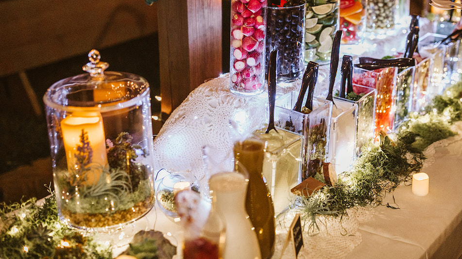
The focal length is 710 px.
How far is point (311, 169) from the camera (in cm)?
140.6
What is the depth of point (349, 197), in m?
1.407
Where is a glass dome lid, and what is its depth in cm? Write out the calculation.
Position in the image: (96, 89)
Edge pixels: (44, 93), (147, 84)
Size in the image = √((147 − 44)² + (93 − 84)²) = 103 px
Actual size ≈ 18.3 cm
Distance from the camera = focal length × actual size / size in the image = 710 × 18.3 / 103 = 126.1 cm
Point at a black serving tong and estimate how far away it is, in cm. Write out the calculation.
Position in the image: (271, 89)
Edge pixels: (268, 133), (273, 50)
Size in the image = √((273 − 268)² + (133 − 50)²) = 83 px
Actual size ≈ 15.8 cm
Distance from the camera = focal length × actual size / size in the image = 710 × 15.8 / 83 = 135.2 cm
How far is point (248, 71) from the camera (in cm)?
148.8
